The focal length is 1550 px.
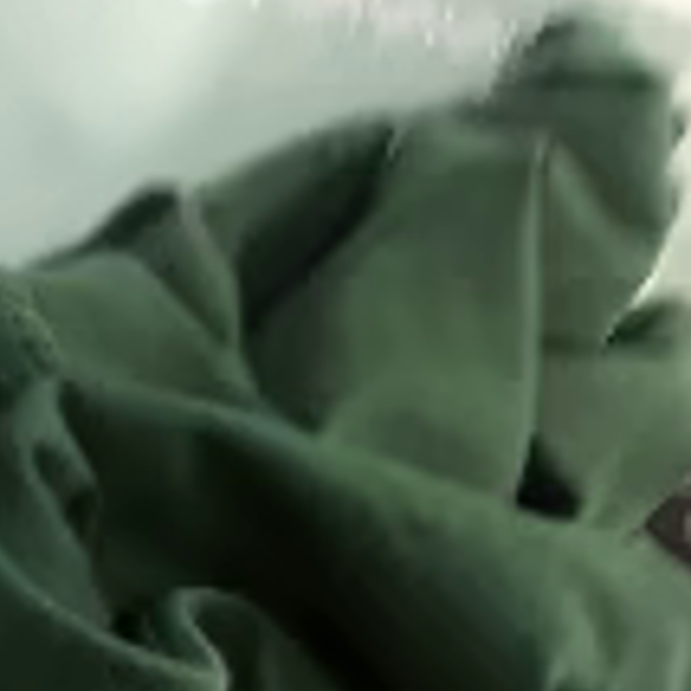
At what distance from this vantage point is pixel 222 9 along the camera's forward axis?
258mm

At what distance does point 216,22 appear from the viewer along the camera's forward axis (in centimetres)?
25.8

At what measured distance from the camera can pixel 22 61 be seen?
0.718 feet

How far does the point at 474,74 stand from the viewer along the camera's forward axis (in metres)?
0.354

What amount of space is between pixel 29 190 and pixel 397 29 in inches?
4.27

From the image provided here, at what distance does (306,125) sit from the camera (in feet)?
0.973

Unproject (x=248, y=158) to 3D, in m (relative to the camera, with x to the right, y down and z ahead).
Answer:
(-0.017, -0.033, 0.282)

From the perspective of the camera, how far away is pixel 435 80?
33.8cm

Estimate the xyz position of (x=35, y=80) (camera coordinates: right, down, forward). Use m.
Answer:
(-0.044, -0.038, 0.222)

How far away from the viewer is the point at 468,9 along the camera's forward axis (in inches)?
13.37

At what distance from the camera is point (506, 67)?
366mm

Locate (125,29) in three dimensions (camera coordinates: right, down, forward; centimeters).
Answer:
(-3.3, -4.7, 23.7)

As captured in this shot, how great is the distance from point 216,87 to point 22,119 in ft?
0.162

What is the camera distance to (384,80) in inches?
12.48
